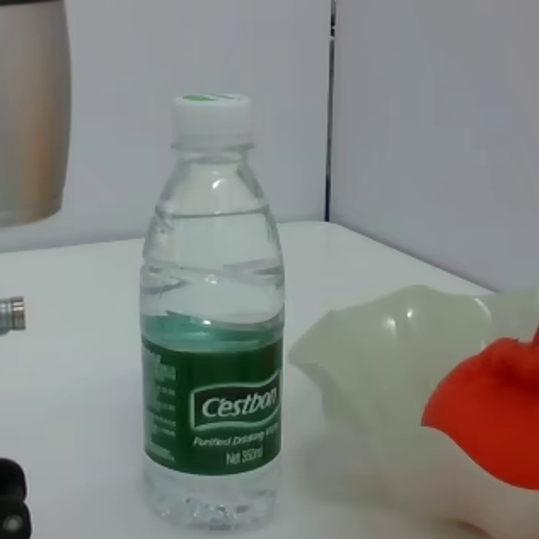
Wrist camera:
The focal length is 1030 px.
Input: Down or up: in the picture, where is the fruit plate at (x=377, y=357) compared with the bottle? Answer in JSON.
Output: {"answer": "down"}
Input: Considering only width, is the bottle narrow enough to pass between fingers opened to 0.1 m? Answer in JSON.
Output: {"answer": true}
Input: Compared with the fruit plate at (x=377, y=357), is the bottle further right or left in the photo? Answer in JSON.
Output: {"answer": "left"}
